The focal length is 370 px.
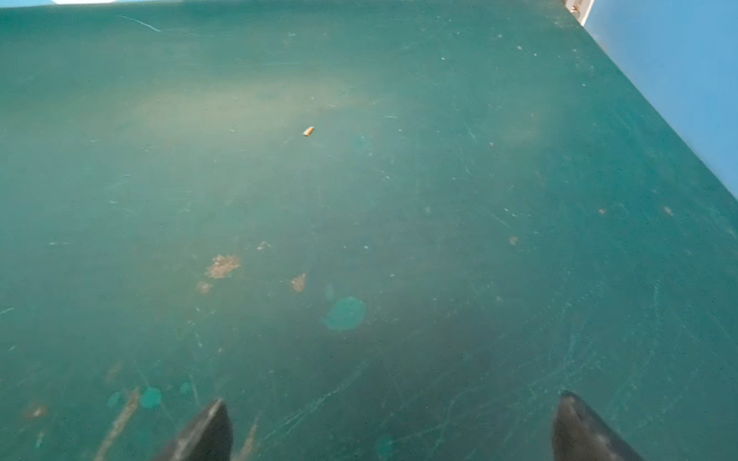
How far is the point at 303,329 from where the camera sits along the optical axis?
0.176 meters

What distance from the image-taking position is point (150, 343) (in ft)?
0.566

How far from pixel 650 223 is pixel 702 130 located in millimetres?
142

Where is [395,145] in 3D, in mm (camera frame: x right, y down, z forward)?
(18, -53, 241)

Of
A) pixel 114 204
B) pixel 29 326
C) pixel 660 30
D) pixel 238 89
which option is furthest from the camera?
pixel 660 30

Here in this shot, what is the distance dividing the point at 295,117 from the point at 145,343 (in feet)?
0.510

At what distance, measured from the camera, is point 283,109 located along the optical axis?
0.263 metres

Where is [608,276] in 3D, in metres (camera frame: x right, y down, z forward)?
(0.123, 0.021, 0.188)

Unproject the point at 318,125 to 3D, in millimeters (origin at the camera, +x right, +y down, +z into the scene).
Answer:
(-34, -68, 253)

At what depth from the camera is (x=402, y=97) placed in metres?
0.270

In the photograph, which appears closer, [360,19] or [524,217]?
[524,217]

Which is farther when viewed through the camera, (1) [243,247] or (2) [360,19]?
(2) [360,19]

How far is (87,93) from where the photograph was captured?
10.79 inches

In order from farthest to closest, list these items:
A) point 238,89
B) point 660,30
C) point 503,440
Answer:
1. point 660,30
2. point 238,89
3. point 503,440

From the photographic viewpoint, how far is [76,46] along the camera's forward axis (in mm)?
308

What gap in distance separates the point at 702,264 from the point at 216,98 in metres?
0.315

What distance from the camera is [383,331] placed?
17.5 centimetres

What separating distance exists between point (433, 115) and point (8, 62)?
334 mm

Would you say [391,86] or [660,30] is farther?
[660,30]

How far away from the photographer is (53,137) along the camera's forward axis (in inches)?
9.77

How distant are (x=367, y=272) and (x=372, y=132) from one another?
100 millimetres

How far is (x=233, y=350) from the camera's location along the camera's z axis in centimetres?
17.1

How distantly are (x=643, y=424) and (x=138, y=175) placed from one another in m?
0.282
